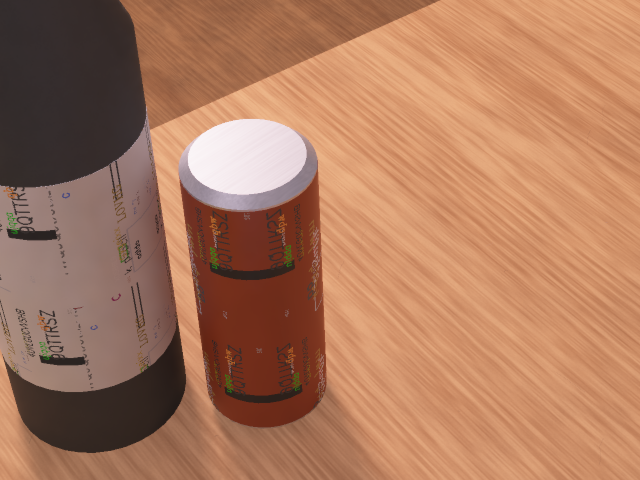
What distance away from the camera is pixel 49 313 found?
1.688ft

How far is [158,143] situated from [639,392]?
0.293m

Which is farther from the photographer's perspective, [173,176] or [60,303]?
[173,176]

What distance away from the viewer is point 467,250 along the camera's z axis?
25.90 inches

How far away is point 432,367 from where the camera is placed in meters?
0.603

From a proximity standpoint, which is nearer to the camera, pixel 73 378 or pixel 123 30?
pixel 123 30

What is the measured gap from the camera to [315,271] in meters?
0.532

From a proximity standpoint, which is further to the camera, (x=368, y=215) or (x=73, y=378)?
(x=368, y=215)

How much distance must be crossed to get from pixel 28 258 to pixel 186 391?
0.128 m

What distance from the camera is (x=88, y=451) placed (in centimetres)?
57.3

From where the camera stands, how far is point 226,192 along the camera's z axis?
0.490 metres

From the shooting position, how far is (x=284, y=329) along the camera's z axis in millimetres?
536

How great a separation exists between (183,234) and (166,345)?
0.398ft

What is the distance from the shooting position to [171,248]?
0.665 meters

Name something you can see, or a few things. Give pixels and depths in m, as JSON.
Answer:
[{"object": "can", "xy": [257, 269], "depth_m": 0.509}]

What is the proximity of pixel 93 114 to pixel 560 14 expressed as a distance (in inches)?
16.57

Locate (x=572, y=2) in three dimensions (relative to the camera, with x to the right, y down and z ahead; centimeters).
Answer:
(15.4, -14.5, 81.5)

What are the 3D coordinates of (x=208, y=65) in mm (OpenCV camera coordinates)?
(-161, -252, 1934)
